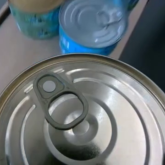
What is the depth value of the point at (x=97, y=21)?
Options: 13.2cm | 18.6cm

18.6cm

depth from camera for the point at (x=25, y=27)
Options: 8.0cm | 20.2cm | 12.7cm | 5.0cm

20.2cm

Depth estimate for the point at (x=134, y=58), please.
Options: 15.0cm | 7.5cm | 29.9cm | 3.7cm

29.9cm

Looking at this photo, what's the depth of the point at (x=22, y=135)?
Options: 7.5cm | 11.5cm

7.5cm

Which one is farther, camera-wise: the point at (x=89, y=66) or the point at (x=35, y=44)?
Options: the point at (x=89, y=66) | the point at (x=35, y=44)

the point at (x=35, y=44)

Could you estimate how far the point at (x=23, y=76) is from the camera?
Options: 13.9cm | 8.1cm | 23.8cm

8.1cm

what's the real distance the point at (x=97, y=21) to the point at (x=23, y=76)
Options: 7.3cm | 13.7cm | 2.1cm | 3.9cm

13.7cm

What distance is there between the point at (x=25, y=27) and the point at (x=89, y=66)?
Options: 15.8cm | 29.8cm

15.8cm

